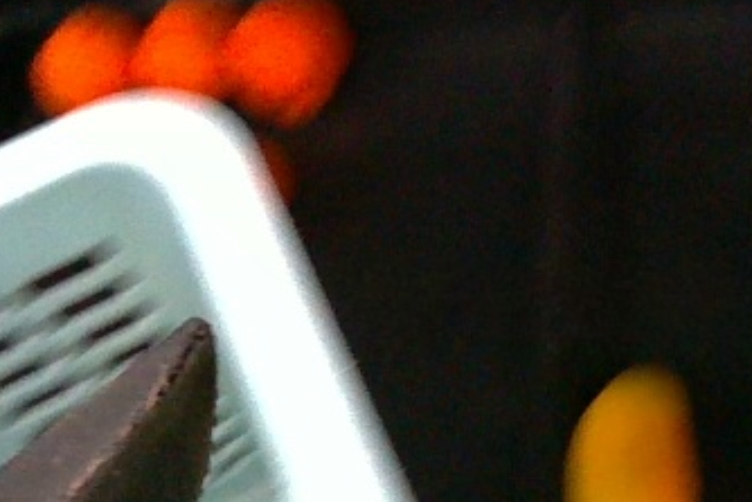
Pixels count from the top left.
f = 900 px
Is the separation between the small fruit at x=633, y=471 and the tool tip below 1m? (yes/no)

Yes.

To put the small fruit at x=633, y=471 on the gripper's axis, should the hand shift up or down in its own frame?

Down.

